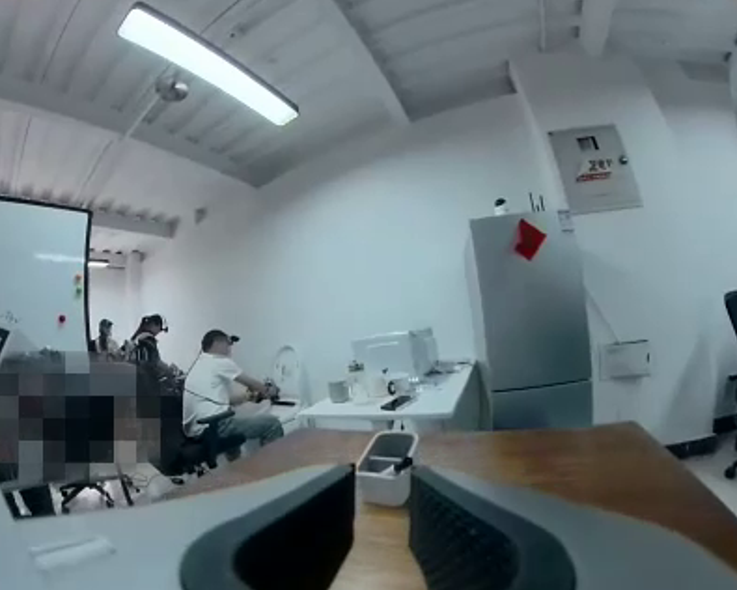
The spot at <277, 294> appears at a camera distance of 272 cm.
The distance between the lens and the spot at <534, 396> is 117 cm.
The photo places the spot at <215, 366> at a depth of 185 cm.
